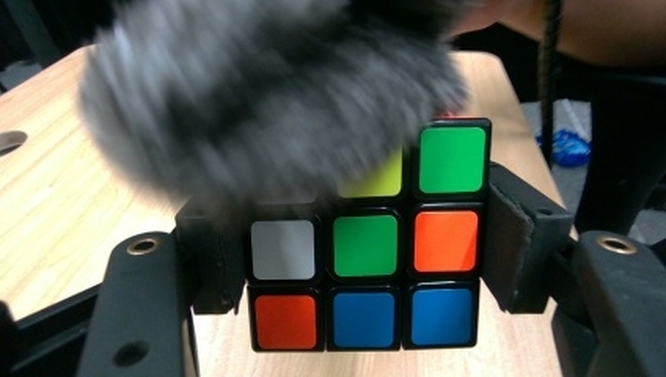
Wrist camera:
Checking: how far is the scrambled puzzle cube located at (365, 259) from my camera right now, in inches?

about 3.4 inches

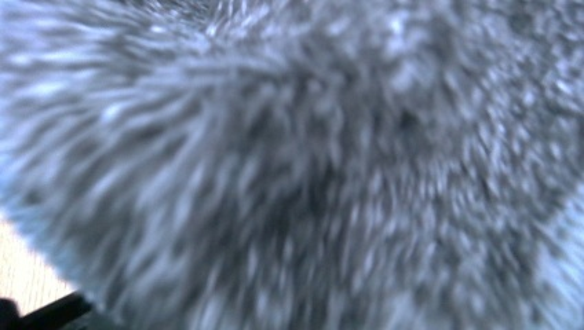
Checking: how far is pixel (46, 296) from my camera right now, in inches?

about 5.1 inches

